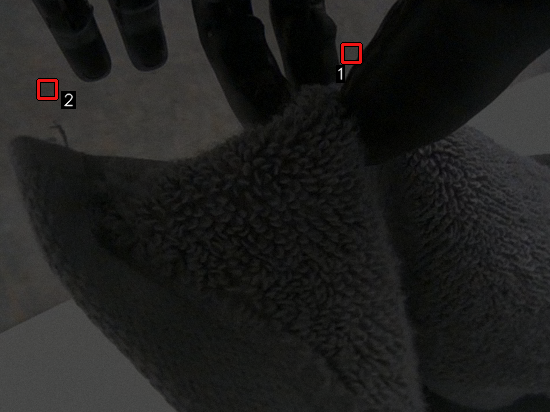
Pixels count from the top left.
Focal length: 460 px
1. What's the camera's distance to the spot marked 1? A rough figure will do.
About 799mm.
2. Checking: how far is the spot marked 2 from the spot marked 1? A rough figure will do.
About 495mm.
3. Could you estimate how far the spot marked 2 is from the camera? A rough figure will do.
About 613mm.
